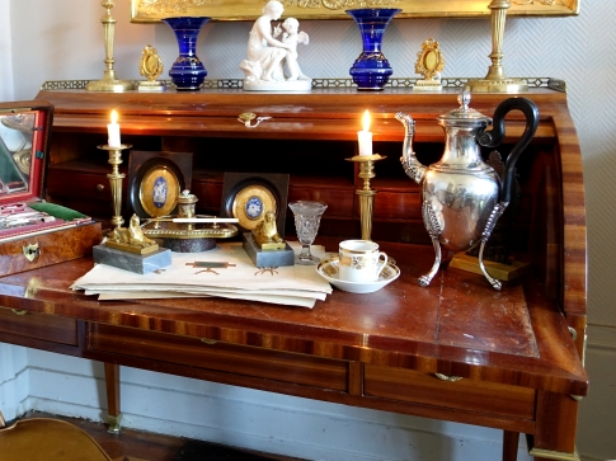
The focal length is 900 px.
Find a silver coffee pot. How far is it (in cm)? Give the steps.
Position in the image: (465, 179)
Edges: (427, 283), (503, 100)
Size in the image = √((503 − 427)² + (283 − 100)²) = 198 px
True size ≈ 33.1 cm
Distance from the camera = focal length × true size / size in the image = 900 × 33.1 / 198 = 150.5 cm
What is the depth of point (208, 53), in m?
2.150
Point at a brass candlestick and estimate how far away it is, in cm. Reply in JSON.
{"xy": [497, 37], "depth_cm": 175.7}
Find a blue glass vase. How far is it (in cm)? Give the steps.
Position in the image: (371, 48)
Edges: (370, 89), (374, 9)
Size in the image = √((374 − 370)² + (89 − 9)²) = 80 px
True size ≈ 16.5 cm
Distance from the camera = focal length × true size / size in the image = 900 × 16.5 / 80 = 185.6 cm
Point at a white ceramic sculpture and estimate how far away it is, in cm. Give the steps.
Position in the image: (274, 53)
Edges: (273, 0), (274, 89)
Size in the image = √((274 − 273)² + (89 − 0)²) = 89 px
True size ≈ 18.6 cm
Distance from the camera = focal length × true size / size in the image = 900 × 18.6 / 89 = 188.1 cm
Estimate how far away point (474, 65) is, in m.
1.956
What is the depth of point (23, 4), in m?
2.303
